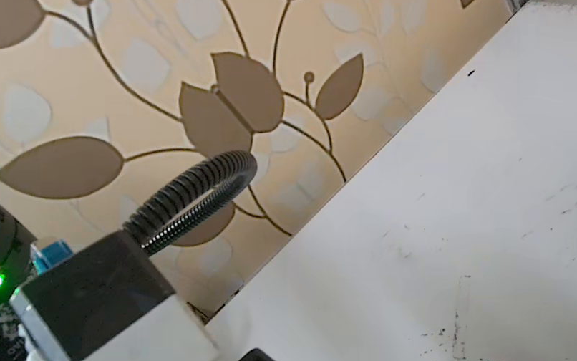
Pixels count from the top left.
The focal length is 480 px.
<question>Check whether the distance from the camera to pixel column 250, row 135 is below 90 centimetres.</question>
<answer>yes</answer>
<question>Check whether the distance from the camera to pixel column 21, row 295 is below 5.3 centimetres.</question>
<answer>no</answer>
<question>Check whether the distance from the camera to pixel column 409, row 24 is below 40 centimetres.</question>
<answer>no</answer>
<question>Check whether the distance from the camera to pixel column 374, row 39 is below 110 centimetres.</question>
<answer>yes</answer>
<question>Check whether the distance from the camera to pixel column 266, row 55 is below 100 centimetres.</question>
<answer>yes</answer>
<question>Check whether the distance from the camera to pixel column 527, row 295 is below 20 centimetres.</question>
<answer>no</answer>
